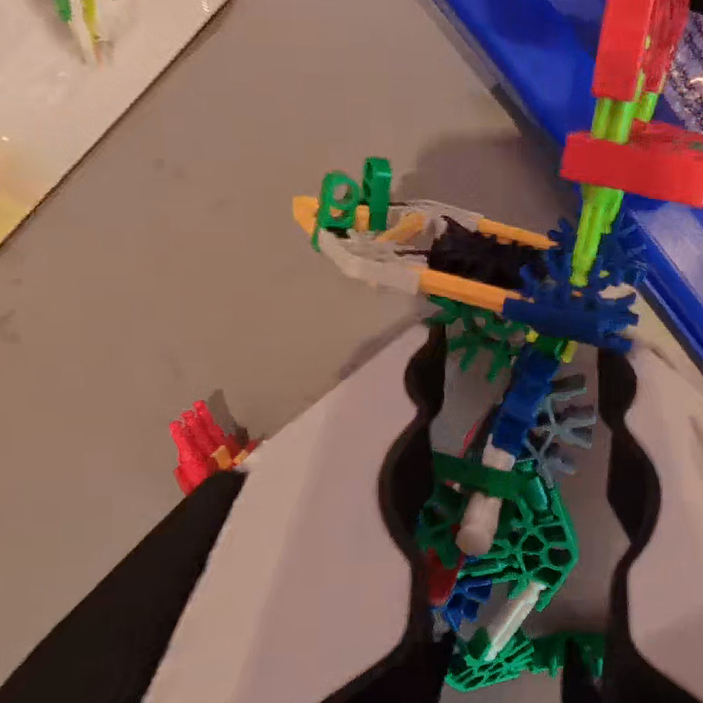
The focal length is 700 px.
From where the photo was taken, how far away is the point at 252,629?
2.97 inches

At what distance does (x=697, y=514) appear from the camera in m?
0.08

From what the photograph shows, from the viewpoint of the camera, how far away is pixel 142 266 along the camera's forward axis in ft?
0.76

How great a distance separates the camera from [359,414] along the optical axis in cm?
10.8

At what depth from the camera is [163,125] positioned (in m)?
0.23

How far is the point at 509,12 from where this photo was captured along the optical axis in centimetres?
14.4

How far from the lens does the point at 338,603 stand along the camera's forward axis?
7.6 centimetres

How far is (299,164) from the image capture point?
21.4cm
